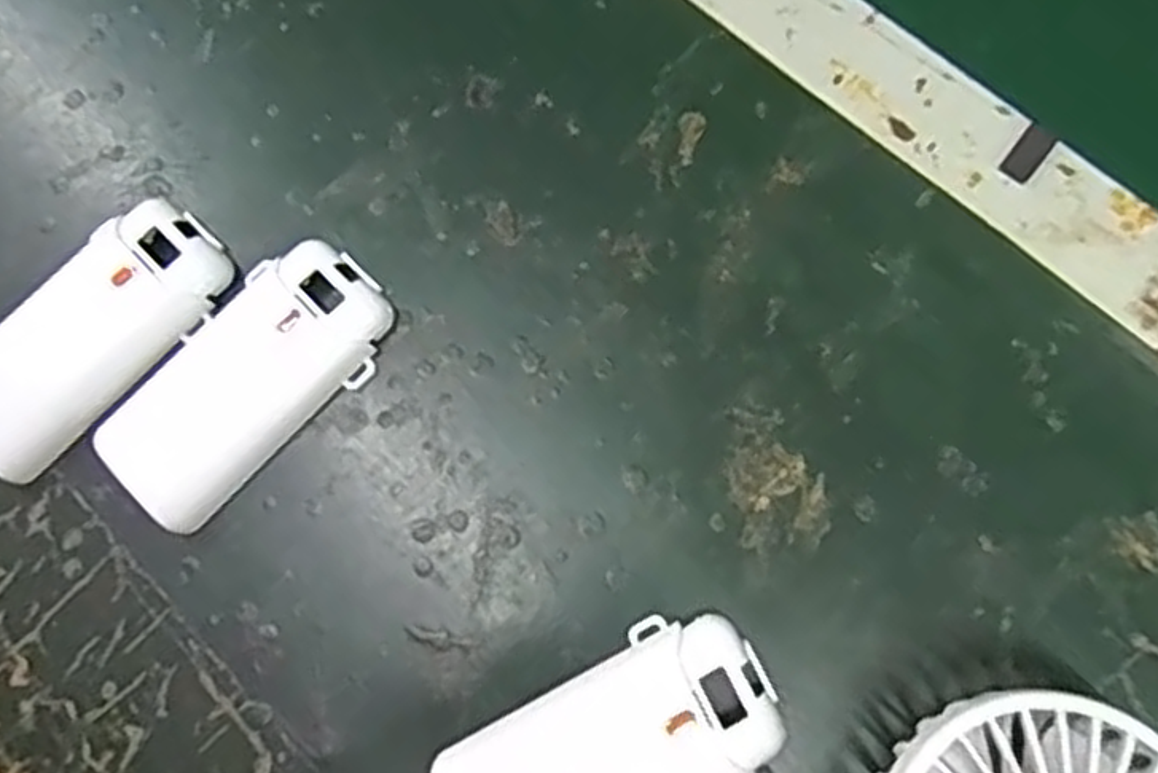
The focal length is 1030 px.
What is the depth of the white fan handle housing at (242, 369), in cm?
31.8
